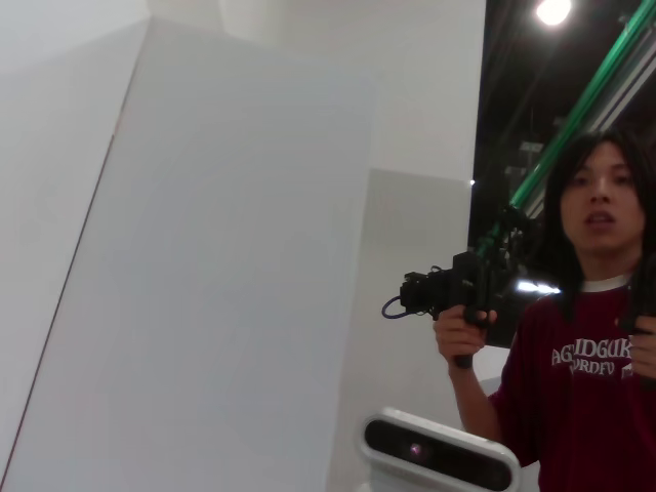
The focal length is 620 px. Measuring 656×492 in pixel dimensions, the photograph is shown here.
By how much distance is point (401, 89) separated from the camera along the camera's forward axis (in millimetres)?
2281

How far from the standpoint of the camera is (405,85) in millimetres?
2286

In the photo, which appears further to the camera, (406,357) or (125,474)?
(406,357)

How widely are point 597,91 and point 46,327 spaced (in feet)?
11.96

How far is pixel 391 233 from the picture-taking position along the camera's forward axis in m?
2.06

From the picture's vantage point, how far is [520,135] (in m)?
5.12

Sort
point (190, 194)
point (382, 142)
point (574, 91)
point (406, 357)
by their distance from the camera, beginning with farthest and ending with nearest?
point (574, 91)
point (382, 142)
point (406, 357)
point (190, 194)

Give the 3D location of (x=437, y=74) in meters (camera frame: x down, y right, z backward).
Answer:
(-0.643, 0.424, -2.296)

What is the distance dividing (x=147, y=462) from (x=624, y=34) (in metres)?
3.46

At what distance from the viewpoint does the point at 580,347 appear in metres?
1.14

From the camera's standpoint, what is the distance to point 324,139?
0.99 meters

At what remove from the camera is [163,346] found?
853 mm

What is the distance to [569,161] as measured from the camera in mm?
1223

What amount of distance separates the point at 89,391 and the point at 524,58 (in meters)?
4.22

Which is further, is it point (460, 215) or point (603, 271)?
point (460, 215)

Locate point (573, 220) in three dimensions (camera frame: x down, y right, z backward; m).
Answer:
(-0.054, 0.477, -1.189)

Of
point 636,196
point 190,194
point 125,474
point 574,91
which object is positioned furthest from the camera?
point 574,91

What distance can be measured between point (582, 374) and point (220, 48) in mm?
845

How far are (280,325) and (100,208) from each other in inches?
12.29

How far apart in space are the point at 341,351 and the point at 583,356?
1.699 ft

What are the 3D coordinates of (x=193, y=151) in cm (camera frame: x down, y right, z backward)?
(-15.1, -19.7, -96.1)

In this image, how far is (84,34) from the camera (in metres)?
0.82

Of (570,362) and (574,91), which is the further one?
(574,91)
